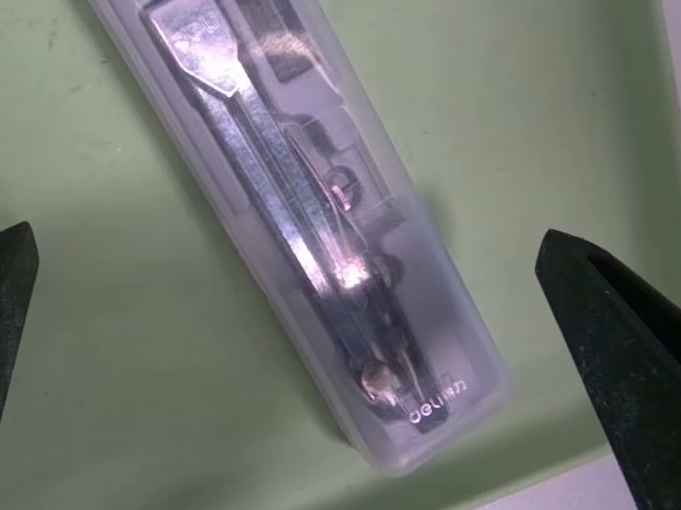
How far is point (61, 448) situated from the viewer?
12.9cm

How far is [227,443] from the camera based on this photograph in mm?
141

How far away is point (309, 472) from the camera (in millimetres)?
149

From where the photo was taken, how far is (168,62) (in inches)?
4.62

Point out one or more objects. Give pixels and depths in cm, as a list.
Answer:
- compass case (276, 170): 12.7 cm

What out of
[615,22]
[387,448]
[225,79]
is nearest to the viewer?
[225,79]

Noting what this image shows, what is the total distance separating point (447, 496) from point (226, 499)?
0.167 ft

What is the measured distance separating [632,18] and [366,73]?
64 millimetres

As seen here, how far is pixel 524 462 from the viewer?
0.543 feet

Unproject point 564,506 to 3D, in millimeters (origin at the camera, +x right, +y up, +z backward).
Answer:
(54, -62, -176)

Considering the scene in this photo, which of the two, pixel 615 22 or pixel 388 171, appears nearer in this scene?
pixel 388 171

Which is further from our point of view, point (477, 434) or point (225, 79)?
point (477, 434)

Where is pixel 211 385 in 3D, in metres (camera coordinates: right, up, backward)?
(-0.027, -0.027, -0.139)

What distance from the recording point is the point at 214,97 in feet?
0.397

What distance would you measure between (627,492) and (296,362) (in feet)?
0.317

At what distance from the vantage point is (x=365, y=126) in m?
0.133

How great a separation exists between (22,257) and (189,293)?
38mm

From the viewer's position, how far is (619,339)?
101mm
